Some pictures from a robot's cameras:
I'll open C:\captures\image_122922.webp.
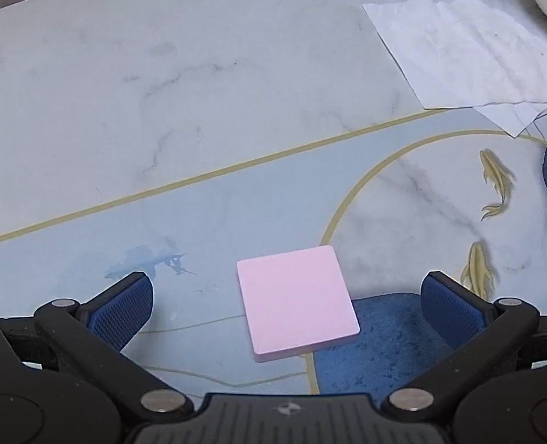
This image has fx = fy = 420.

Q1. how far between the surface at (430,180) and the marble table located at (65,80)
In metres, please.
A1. 0.249

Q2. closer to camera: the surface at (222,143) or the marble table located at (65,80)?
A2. surface at (222,143)

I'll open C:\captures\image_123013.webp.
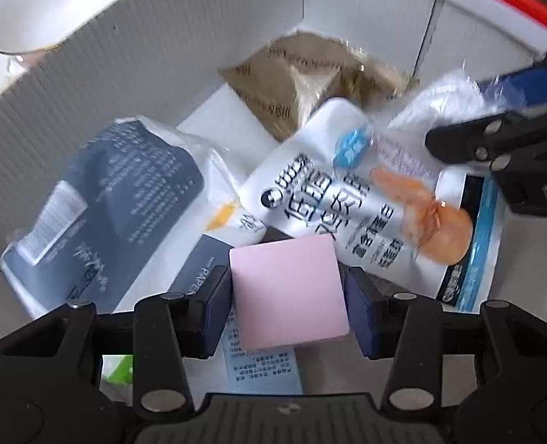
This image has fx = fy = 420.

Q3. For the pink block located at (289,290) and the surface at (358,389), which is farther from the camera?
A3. surface at (358,389)

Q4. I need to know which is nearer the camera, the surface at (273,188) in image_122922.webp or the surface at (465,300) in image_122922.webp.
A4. surface at (465,300) in image_122922.webp

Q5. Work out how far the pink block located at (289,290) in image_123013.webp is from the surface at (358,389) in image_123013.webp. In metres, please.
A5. 0.081

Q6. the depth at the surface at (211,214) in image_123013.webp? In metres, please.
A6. 0.186

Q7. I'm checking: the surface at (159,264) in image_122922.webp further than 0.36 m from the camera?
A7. No

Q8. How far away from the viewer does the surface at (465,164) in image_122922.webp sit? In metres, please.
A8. 0.222

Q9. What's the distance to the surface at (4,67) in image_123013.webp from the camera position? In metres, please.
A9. 0.253

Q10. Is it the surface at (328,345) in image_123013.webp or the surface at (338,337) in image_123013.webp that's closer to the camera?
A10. surface at (338,337) in image_123013.webp

